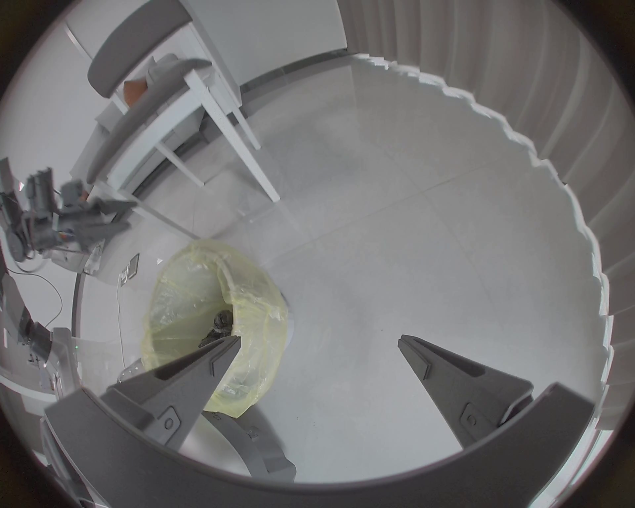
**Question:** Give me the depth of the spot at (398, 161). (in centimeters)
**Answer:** Roughly 49.4 cm

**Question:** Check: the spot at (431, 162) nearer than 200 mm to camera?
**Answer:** Nope

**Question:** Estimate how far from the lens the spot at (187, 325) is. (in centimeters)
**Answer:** Roughly 27.1 cm

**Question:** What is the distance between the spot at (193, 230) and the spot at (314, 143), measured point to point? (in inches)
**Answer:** Roughly 24.5 in

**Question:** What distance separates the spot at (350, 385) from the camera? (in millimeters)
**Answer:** Roughly 323 mm

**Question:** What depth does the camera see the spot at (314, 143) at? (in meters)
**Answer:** Roughly 0.622 m

